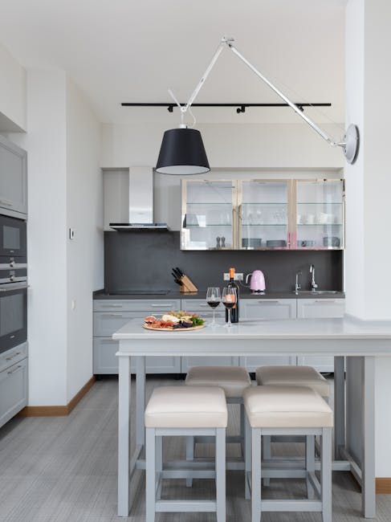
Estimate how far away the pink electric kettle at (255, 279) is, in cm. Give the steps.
Opposite edges: (256, 269), (256, 292)
Physical size ~ 26.7 cm
Apparent size = 292 - 269 = 23 px
Focal length ~ 480 px
Distance from the camera = focal length * physical size / apparent size = 480 * 26.7 / 23 = 557.2 cm
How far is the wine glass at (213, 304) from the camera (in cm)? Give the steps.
Opposite edges: (215, 286), (212, 325)
Physical size ~ 20.7 cm
Apparent size = sqrt((215 - 212)**2 + (325 - 286)**2) = 39 px
Distance from the camera = focal length * physical size / apparent size = 480 * 20.7 / 39 = 254.8 cm
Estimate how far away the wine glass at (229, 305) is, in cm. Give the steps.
Opposite edges: (229, 285), (229, 325)
Physical size ~ 21.7 cm
Apparent size = 325 - 285 = 40 px
Distance from the camera = focal length * physical size / apparent size = 480 * 21.7 / 40 = 260.4 cm
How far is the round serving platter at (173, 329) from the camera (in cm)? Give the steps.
Opposite edges: (142, 327), (204, 327)
Physical size ~ 31.5 cm
Apparent size = 204 - 142 = 62 px
Distance from the camera = focal length * physical size / apparent size = 480 * 31.5 / 62 = 243.9 cm
